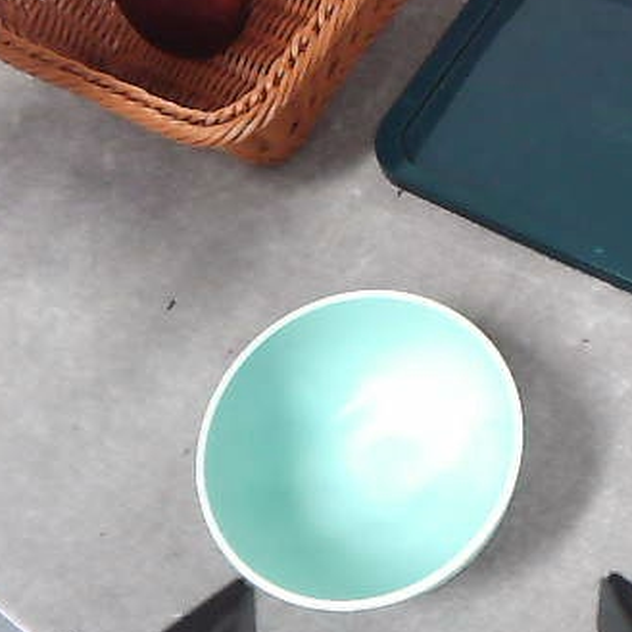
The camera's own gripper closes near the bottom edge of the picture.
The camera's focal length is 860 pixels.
Tell me the end-effector-frame translation to the basket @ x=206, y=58. left 11.4 centimetres, up 7.3 centimetres, forward 39.0 centimetres
